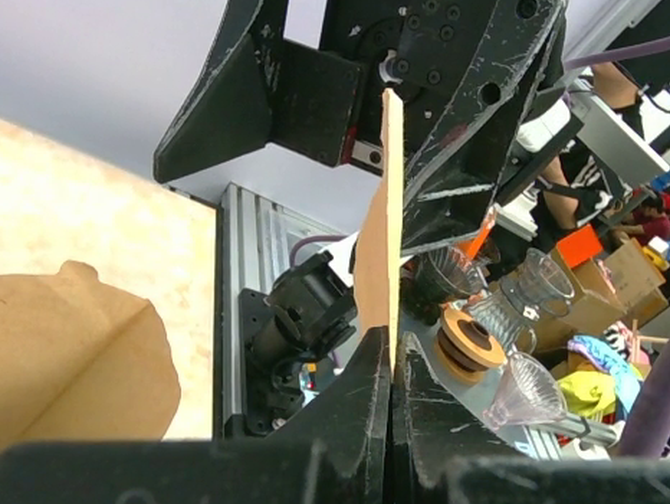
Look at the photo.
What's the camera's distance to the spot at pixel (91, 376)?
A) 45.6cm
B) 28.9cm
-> B
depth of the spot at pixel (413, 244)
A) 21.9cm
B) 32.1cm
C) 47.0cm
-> A
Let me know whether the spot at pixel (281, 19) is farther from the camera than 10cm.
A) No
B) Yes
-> B
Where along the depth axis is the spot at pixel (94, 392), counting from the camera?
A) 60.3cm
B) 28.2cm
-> B
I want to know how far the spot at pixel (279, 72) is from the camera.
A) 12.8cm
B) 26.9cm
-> B
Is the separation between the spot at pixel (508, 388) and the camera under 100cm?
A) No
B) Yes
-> B
